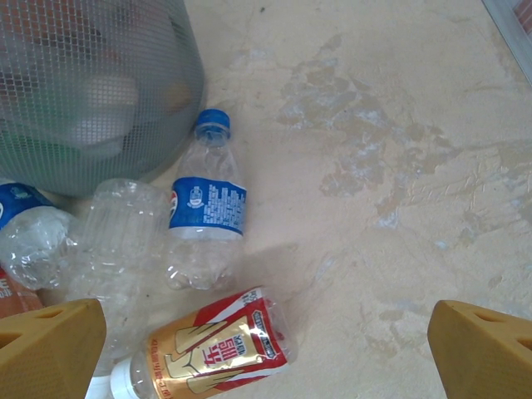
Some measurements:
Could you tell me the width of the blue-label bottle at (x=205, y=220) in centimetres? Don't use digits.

six centimetres

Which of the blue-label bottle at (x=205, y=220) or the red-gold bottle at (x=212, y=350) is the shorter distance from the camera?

the red-gold bottle

